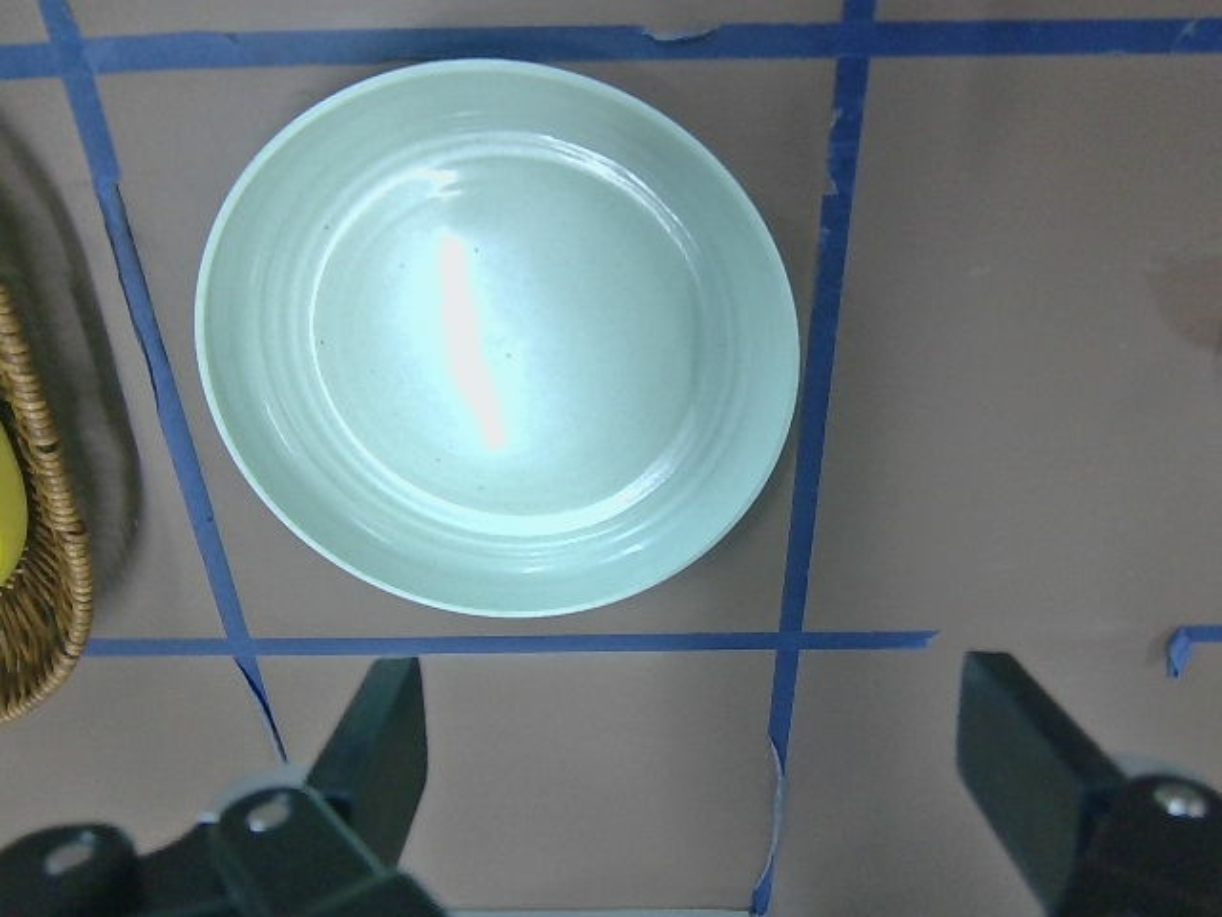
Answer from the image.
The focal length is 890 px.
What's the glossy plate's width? Roughly 19.2 centimeters.
